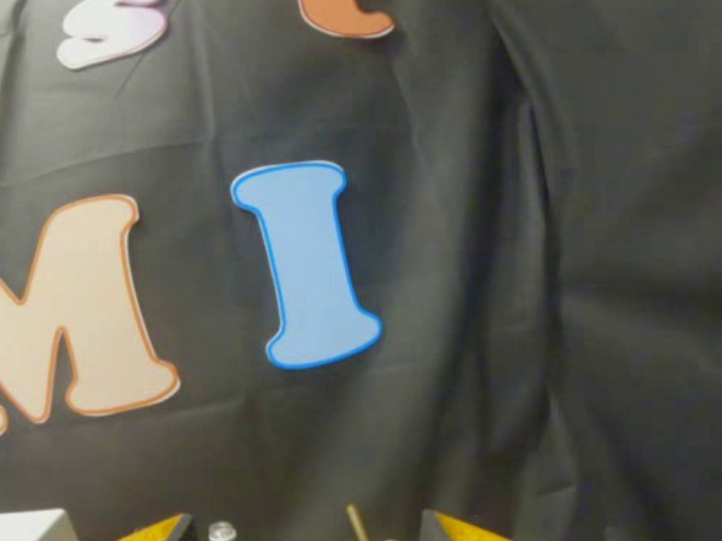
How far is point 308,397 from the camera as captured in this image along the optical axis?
57.3 cm

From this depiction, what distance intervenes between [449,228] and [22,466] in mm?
699

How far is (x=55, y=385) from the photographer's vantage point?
1.509 feet

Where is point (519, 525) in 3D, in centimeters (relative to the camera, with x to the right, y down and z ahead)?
(29.3, 48.9, 66.3)

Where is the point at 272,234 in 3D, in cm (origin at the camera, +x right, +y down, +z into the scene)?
(-11.4, -5.5, 59.2)

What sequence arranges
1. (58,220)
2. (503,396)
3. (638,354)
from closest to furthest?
1. (58,220)
2. (638,354)
3. (503,396)

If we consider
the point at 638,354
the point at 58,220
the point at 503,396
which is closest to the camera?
the point at 58,220

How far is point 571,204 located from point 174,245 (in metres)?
0.581

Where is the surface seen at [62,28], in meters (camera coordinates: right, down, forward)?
(-0.493, -0.514, 0.588)

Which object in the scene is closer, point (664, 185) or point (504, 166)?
point (664, 185)

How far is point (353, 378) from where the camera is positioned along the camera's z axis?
598mm

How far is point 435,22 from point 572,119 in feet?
1.078

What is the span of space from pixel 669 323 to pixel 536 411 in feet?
0.921

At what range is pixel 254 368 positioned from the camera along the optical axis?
0.555m

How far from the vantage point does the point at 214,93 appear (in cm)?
61.8

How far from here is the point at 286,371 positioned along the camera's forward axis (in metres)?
0.568

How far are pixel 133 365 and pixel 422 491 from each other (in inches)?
17.96

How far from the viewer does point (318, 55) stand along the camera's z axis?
2.244 feet

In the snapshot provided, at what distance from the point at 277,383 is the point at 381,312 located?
176 millimetres

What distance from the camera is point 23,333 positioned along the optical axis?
0.457 metres

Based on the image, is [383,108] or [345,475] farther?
[383,108]

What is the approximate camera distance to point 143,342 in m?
0.511

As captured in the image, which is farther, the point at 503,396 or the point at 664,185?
the point at 503,396
